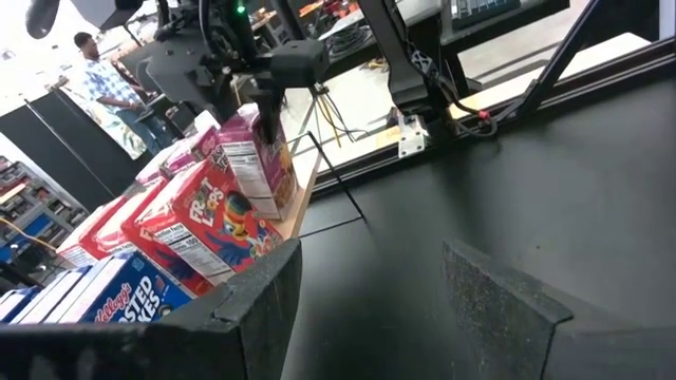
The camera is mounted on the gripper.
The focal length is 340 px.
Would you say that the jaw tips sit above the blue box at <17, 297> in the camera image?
yes
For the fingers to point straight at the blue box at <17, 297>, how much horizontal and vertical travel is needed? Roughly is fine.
0.27 metres left, then 0.12 metres down
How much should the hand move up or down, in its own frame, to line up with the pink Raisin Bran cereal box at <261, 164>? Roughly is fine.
0.04 metres down
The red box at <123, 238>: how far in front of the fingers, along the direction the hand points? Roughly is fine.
approximately 0.16 metres
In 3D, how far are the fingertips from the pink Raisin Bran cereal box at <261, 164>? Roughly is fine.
approximately 0.28 metres
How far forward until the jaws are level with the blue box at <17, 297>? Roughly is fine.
approximately 0.13 metres
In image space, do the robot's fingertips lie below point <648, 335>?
no
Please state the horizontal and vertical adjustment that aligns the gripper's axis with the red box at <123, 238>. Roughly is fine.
0.20 metres left, then 0.08 metres down
